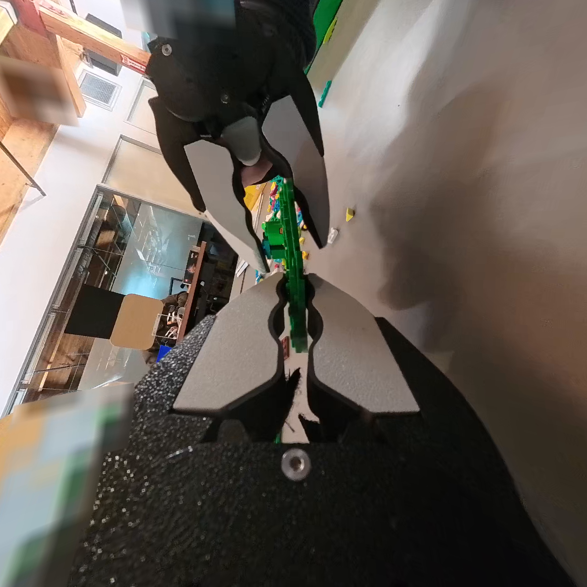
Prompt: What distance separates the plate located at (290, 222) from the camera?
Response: It's 0.117 m away.

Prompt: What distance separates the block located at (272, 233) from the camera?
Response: It's 0.159 m away.

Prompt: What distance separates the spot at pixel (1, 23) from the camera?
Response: It's 2.395 m away.

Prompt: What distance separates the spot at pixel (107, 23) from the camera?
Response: It's 3.654 m away.

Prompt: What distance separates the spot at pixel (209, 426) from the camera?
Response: It's 0.060 m away.

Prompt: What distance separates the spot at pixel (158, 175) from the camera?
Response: It's 4.036 m away.

